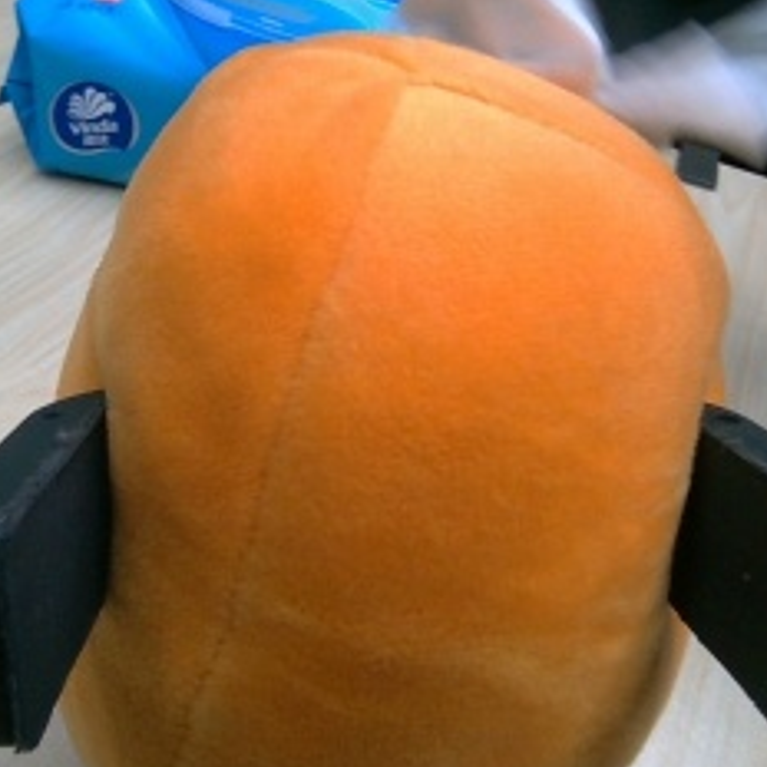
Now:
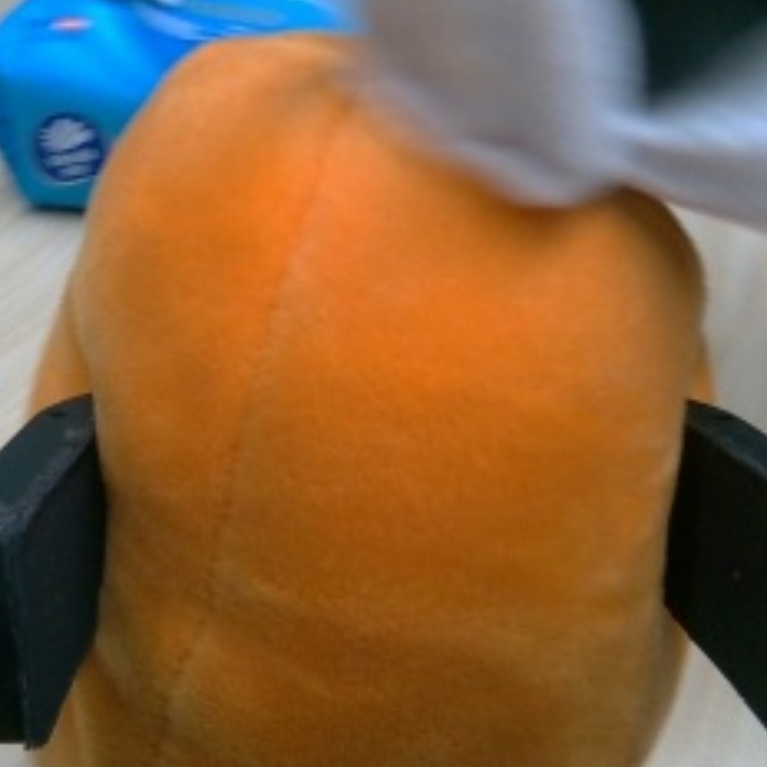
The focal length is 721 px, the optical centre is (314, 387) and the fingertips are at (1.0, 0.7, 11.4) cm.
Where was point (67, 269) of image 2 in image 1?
[91, 263]
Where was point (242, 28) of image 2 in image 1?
[275, 22]
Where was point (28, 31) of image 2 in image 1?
out of view
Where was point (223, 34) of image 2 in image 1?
[255, 27]
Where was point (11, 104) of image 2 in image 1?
[35, 67]
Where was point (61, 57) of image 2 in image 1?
[93, 28]
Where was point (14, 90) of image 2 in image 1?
[40, 54]
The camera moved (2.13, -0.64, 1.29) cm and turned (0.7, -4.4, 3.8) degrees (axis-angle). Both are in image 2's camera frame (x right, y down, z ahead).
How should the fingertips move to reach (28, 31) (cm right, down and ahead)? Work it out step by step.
Match in image 1: out of view, so can't triangulate
Estimated depth: about 26.7 cm
Right of the camera: about -10.7 cm
Down from the camera: about -13.3 cm
Offset = (right, down, depth) - fingertips = (-10.7, -13.3, 26.7) - (1.0, 0.7, 11.4) = (-11.7, -14.0, 15.3) cm
Between the fingers? no
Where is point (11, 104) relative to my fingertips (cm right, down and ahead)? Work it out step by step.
Match in image 1: (35, 67)
Lens distortion: small
Corrected for the turn = (35, 67) rotated by (-0.7, 4.4, -3.8) degrees = (79, 103)
Shift in x = 79 - 11 = 68 px
Pixels from centre = 79 - 314 = -235 px
Depth = (focal length * move right - pixels from centre * move ahead) / shift = (721 * 2.13 - (-235) * 1.29) / 68 = (1535.73 - (-303.15)) / 68 = 1838.88 / 68 = 27.0 cm
Right of the camera: about -11.5 cm
Down from the camera: about -10.8 cm
Offset = (right, down, depth) - fingertips = (-11.5, -10.8, 27.0) - (1.0, 0.7, 11.4) = (-12.5, -11.5, 15.6) cm
Between the fingers? no
